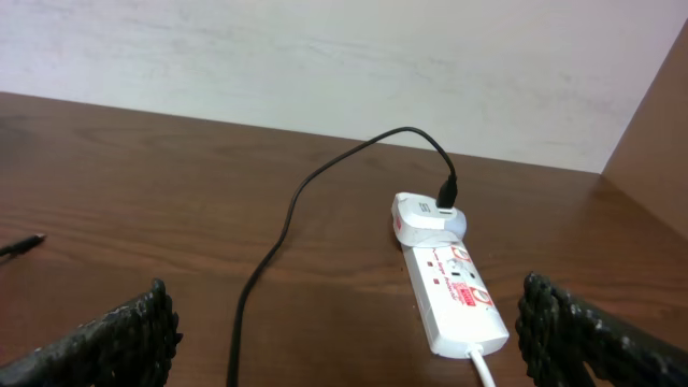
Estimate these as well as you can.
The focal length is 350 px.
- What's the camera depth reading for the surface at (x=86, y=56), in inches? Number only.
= 21
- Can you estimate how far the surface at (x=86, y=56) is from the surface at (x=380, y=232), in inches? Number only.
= 21
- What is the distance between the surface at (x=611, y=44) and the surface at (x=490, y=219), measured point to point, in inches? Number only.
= 14
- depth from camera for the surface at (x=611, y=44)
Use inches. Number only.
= 22
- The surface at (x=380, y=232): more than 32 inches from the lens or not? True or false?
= false
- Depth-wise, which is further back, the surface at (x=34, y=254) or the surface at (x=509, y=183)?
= surface at (x=509, y=183)
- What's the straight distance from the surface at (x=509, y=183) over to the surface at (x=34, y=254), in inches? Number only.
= 24
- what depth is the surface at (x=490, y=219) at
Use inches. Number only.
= 18
